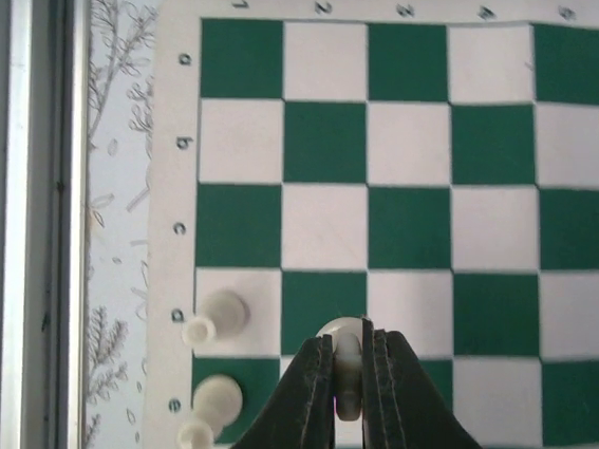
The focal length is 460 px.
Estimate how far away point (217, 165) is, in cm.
19.8
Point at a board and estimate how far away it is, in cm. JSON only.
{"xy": [438, 166], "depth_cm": 20.1}
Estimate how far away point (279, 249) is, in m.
0.20
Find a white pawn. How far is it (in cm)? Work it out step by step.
Position in the image: (218, 391)
Opposite edges: (192, 407), (230, 423)
Size in pixels = √((230 − 192)² + (423 − 407)²) = 41 px
Physical size ≈ 1.6 cm
Distance from the camera = focal length × physical size / size in pixels = 460 × 1.6 / 41 = 18.0 cm
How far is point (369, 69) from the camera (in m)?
0.20
